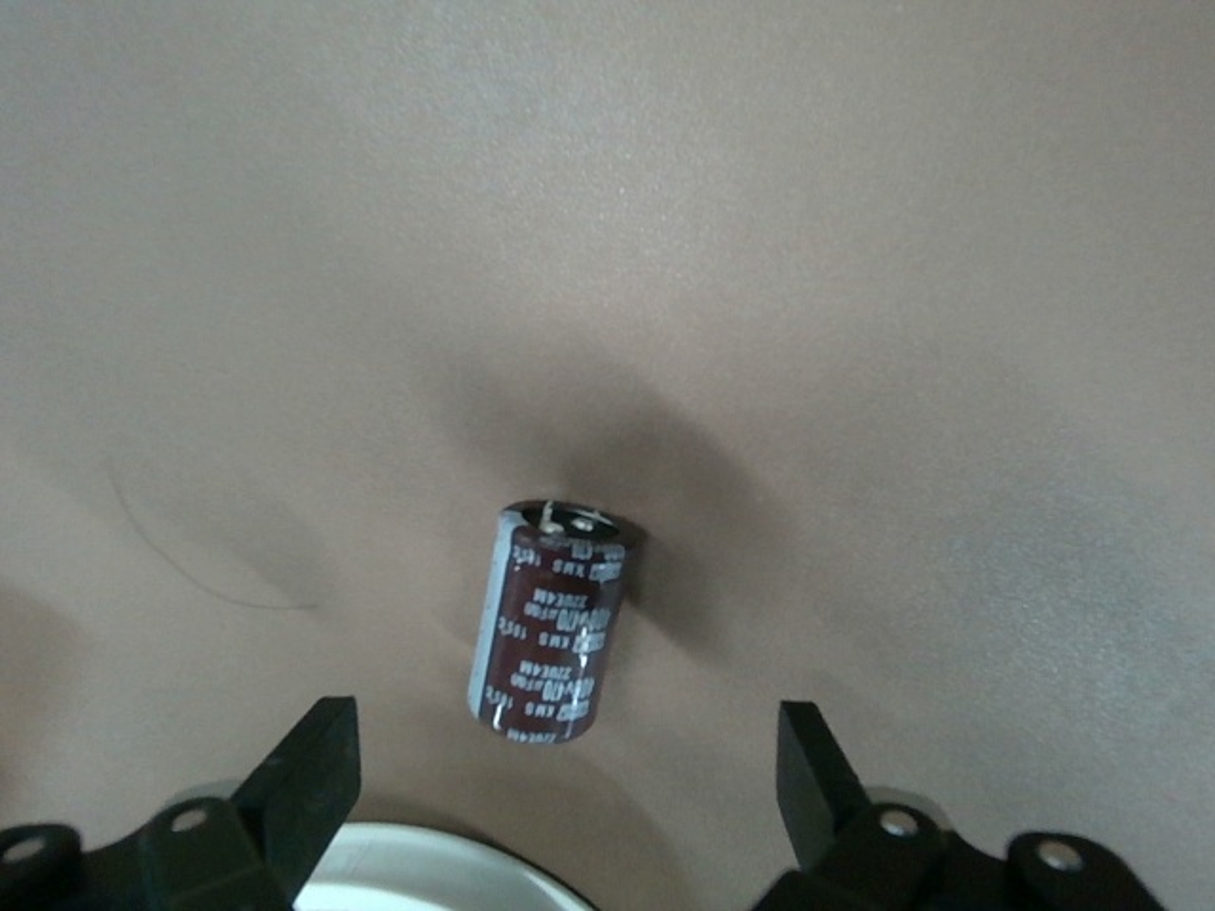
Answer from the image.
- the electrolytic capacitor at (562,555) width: 2.7 cm.
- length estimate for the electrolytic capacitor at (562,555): 5.2 cm.
